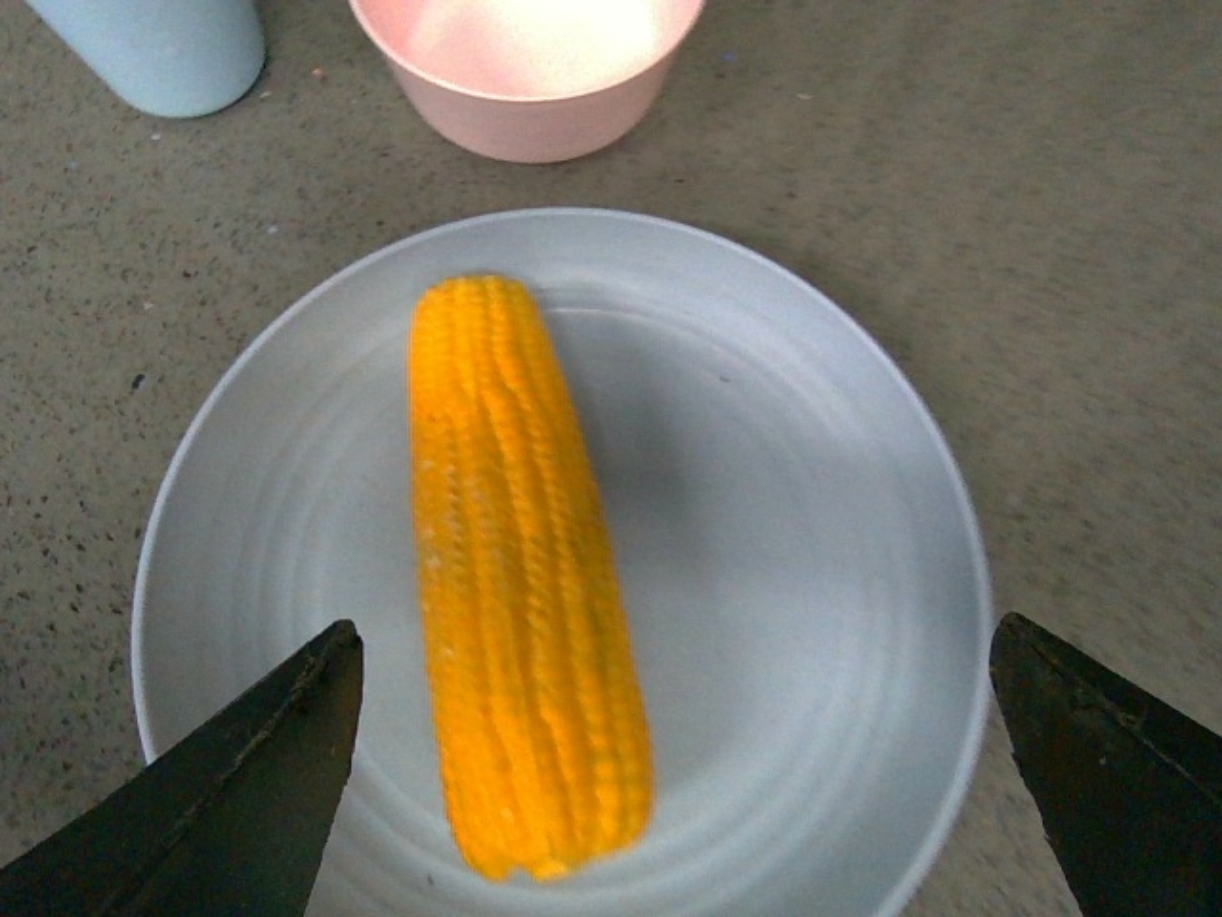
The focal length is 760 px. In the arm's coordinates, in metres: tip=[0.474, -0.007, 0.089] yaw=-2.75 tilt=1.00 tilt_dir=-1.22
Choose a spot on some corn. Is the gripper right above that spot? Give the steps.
Corn: at (527, 650)
Spot straight below the gripper: (622, 728)
Error right in the image ≈ -0.023 m
Error up in the image ≈ 0.016 m
Image right, in the arm's axes = (cos(yaw), sin(yaw)) = (cos(-2.75), sin(-2.75)) = (-0.924, -0.382)
Image up, in the arm's axes = (-sin(yaw), cos(yaw)) = (0.382, -0.924)
Move = error right × image right + error up × image up = -0.023 × (-0.924, -0.382) + 0.016 × (0.382, -0.924) = (0.027, -0.006) m
Target = tip + move = (0.474, -0.007) + (0.027, -0.006) = (0.501, -0.013) m
Length of the move = √(0.027² + (-0.006)²) = 0.028 m
Lined up (within 0.02 m)? 0.028 ≥ 0.02, so no
